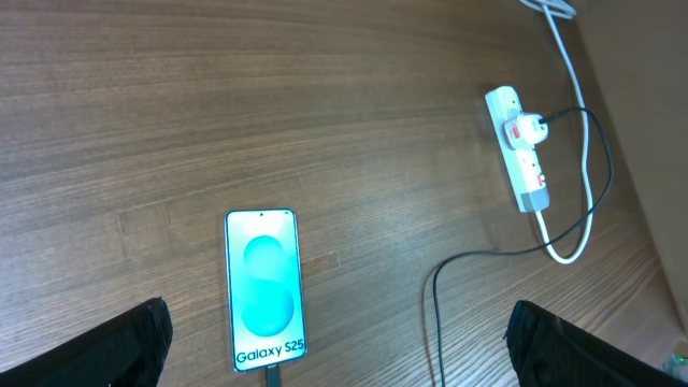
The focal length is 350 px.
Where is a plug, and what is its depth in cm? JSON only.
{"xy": [527, 132], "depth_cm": 51.3}
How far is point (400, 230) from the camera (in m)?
0.429
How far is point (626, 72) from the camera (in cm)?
73.1
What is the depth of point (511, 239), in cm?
52.7
